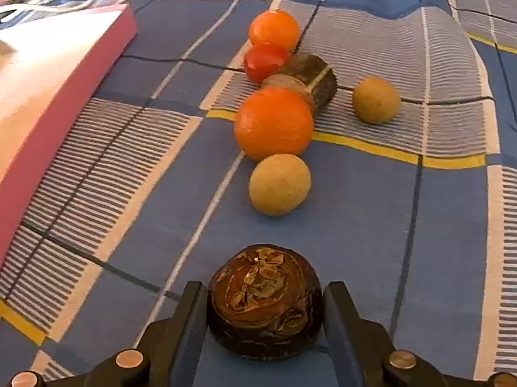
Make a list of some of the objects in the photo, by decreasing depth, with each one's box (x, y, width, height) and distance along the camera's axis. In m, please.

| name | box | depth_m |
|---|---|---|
| orange fruit | [248, 10, 52, 42] | 0.224 |
| red tomato | [244, 43, 46, 42] | 0.212 |
| small potato | [352, 77, 49, 47] | 0.186 |
| brown cylindrical object | [262, 52, 76, 64] | 0.179 |
| orange fruit | [234, 87, 79, 74] | 0.166 |
| small potato | [249, 154, 62, 62] | 0.153 |

